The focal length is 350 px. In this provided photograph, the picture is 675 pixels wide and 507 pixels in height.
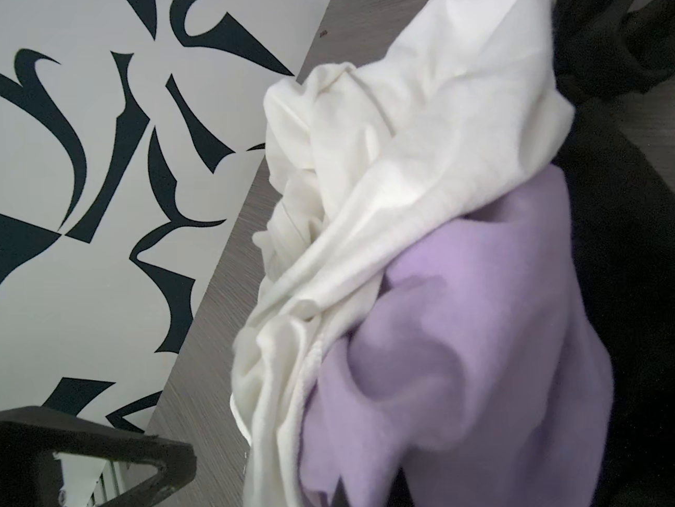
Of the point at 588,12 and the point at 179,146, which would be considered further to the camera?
the point at 179,146

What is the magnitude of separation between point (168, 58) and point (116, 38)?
5.3cm

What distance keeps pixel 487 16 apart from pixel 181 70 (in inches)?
16.62

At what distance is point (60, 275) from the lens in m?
0.464

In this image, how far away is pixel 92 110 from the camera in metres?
0.447

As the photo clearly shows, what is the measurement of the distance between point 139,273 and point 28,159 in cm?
16.4

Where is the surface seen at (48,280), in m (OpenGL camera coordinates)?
(-0.345, -0.033, -0.459)

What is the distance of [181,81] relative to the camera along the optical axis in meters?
0.488

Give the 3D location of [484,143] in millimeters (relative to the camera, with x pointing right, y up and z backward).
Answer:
(48, 33, -112)

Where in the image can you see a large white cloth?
(408, 124)

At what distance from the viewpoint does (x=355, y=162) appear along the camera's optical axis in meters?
0.189

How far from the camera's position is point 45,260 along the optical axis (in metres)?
0.452

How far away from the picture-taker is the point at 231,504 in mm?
313

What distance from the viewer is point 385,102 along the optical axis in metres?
0.199

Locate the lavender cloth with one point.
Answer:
(478,339)

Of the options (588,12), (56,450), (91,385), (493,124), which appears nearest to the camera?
(493,124)

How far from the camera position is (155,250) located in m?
0.517

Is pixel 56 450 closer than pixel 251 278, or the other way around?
pixel 56 450

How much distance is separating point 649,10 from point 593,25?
0.025 meters
